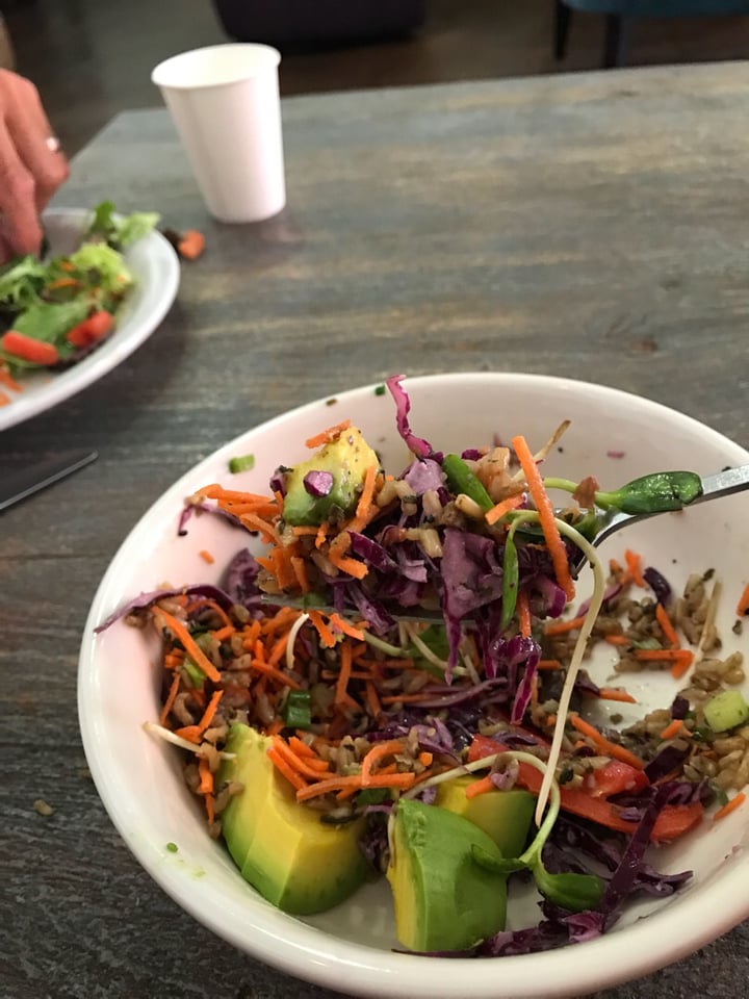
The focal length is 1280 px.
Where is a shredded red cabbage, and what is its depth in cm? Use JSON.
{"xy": [403, 418], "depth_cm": 33.4}
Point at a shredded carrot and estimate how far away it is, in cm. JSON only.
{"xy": [545, 515], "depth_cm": 29.7}
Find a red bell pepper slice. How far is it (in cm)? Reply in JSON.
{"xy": [601, 794], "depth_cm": 30.8}
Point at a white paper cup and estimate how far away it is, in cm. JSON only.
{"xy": [230, 126], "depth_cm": 53.7}
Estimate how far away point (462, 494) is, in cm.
30.7
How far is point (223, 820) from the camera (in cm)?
30.7
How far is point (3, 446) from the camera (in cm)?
45.5
